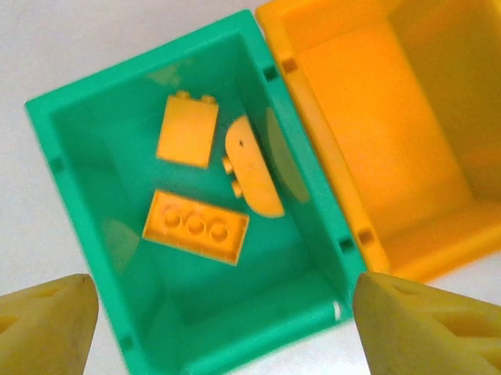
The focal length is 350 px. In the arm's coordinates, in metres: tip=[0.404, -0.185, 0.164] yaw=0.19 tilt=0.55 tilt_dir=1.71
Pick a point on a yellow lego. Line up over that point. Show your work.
Yellow lego: at (195, 227)
Spot straight below the gripper: (219, 236)
Error right in the image ≈ -0.015 m
Error up in the image ≈ 0.007 m
Image right, in the arm's axes = (cos(yaw), sin(yaw)) = (cos(0.19), sin(0.19)) = (0.982, 0.189)
Image up, in the arm's axes = (-sin(yaw), cos(yaw)) = (-0.189, 0.982)
Move = error right * image right + error up * image up = -0.015 * (0.982, 0.189) + 0.007 * (-0.189, 0.982) = (-0.016, 0.004) m
Goal = tip + move = (0.404, -0.185) + (-0.016, 0.004) = (0.388, -0.181) m
Length of the move = sqrt((-0.016)^2 + 0.004^2) = 0.016 m
Lined up before moving (within 0.02 m)? 0.016 < 0.02, so yes
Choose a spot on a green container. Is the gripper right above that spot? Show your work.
Green container: at (189, 313)
Spot straight below the gripper: (219, 236)
Error right in the image ≈ -0.020 m
Error up in the image ≈ -0.052 m
Image right, in the arm's axes = (cos(yaw), sin(yaw)) = (cos(0.19), sin(0.19)) = (0.982, 0.189)
Image up, in the arm's axes = (-sin(yaw), cos(yaw)) = (-0.189, 0.982)
Move = error right * image right + error up * image up = -0.020 * (0.982, 0.189) + (-0.052) * (-0.189, 0.982) = (-0.010, -0.055) m
Goal = tip + move = (0.404, -0.185) + (-0.010, -0.055) = (0.394, -0.240) m
Length of the move = sqrt((-0.010)^2 + (-0.055)^2) = 0.056 m
Lined up (within 0.02 m)? 0.056 >= 0.02, so no
